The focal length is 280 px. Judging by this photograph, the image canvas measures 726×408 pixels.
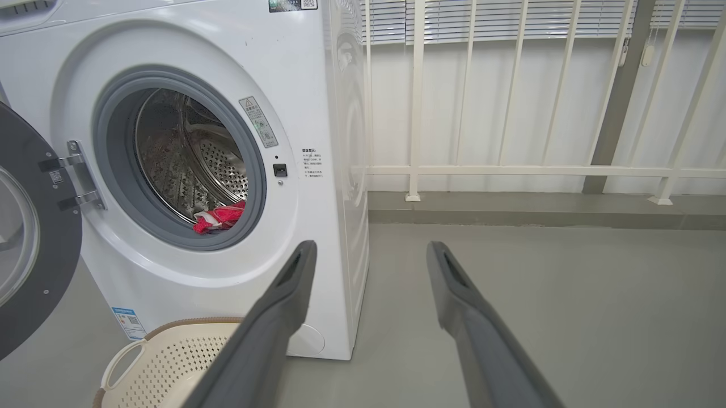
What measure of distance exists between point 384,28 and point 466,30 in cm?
36.0

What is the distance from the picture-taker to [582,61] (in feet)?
3.93

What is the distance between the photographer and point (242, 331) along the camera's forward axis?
0.07 metres

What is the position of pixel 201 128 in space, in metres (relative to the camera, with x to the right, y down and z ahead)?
(-0.489, -0.300, 0.845)

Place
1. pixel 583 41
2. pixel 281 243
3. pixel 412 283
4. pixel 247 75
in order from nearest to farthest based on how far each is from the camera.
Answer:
pixel 247 75
pixel 281 243
pixel 412 283
pixel 583 41

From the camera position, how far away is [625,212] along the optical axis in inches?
46.91

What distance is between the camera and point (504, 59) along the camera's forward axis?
47.99 inches

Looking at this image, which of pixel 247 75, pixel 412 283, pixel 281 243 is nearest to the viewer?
pixel 247 75

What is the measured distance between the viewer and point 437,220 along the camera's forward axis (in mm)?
1338

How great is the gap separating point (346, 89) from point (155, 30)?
307mm

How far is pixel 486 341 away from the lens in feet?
0.23

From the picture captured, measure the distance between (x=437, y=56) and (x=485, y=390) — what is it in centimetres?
148.6

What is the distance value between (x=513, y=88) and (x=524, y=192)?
552 millimetres

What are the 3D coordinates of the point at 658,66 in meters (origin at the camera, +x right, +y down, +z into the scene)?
(1.220, -0.655, 1.059)

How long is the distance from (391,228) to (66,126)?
3.609 ft

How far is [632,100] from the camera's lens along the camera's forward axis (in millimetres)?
1235

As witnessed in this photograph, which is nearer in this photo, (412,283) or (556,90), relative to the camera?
(412,283)

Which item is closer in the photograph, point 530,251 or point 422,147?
point 530,251

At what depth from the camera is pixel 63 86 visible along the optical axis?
0.46 meters

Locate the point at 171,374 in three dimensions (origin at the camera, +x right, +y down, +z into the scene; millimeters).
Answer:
(-436, 340, 623)

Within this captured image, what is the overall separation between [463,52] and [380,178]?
0.70 meters

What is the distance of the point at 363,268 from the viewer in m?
0.86

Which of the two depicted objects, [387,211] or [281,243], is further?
[387,211]
